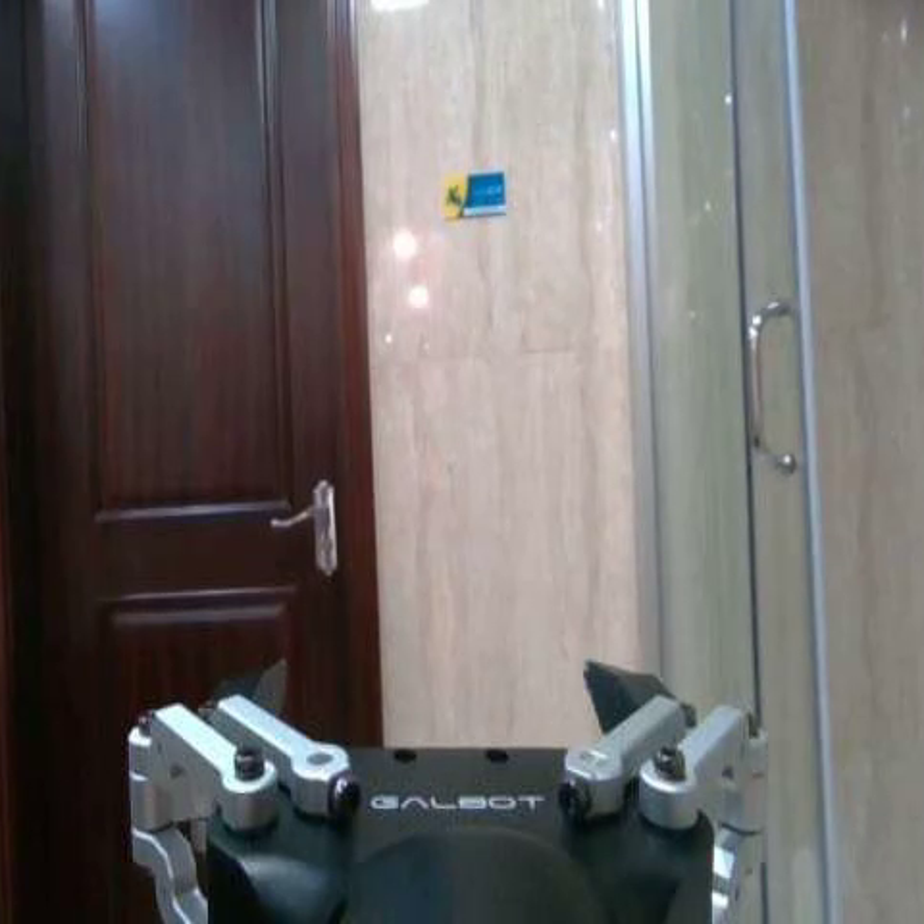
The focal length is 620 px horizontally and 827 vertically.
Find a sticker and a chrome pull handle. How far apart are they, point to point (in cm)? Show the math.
Sticker: pixel (472, 193), depth ≈ 121.9 cm
Chrome pull handle: pixel (786, 462), depth ≈ 76.3 cm
Gap in the image plane ≈ 52.6 cm
Depth gap = 121.9 - 76.3 = 45.6 cm
Distance = √(gap in the image plane² + depth gap²) = √(52.6² + 45.6²) = 69.6 cm
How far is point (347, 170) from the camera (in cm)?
120.6
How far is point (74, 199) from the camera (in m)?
1.337
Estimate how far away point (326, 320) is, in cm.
131.6
